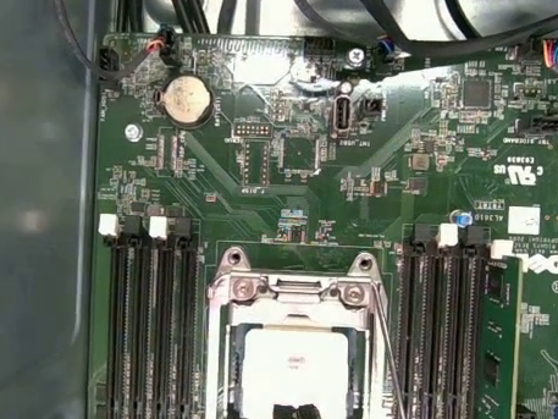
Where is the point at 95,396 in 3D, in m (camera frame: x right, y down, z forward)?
(-0.080, 0.082, 0.207)

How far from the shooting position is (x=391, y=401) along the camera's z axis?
20.4 centimetres

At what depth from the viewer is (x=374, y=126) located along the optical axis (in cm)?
20.8

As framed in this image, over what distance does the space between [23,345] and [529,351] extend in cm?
20.0

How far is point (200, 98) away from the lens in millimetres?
203

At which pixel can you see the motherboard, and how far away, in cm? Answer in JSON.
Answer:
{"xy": [282, 167], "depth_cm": 20.8}

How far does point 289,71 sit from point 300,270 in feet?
0.281

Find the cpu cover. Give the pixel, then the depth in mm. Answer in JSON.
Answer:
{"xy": [292, 304], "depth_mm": 200}

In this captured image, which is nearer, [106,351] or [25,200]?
[25,200]

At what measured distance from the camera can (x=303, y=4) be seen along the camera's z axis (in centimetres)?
21.9

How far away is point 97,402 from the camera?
0.207m

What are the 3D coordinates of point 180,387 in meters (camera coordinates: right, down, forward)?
(-0.043, 0.077, 0.205)

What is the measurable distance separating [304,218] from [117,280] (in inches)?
3.32

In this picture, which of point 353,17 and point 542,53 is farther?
point 353,17

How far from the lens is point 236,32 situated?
8.88 inches

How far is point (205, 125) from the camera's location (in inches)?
8.24

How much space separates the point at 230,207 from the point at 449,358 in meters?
0.113

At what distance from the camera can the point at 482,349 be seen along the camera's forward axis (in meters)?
0.197

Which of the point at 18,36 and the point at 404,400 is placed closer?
the point at 18,36
